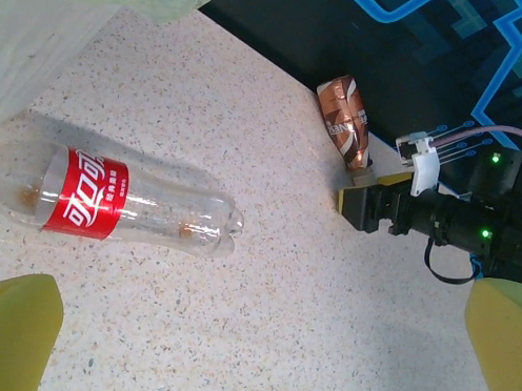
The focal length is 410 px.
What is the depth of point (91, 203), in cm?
28.2
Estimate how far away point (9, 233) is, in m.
0.293
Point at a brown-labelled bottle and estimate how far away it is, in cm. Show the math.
Location: (344, 119)
Opposite edges: (332, 138), (368, 126)
Size in pixels = √((368 - 332)² + (138 - 126)²) = 38 px
Real size ≈ 5.4 cm
Depth = focal length · real size / size in pixels = 410 · 5.4 / 38 = 58.3 cm
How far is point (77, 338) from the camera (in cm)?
29.8
